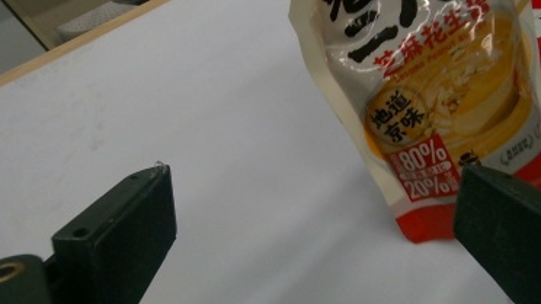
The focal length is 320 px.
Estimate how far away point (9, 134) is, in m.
0.281
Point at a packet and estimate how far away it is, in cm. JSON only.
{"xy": [421, 54], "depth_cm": 11.7}
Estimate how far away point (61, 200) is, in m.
0.220
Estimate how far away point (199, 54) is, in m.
0.301
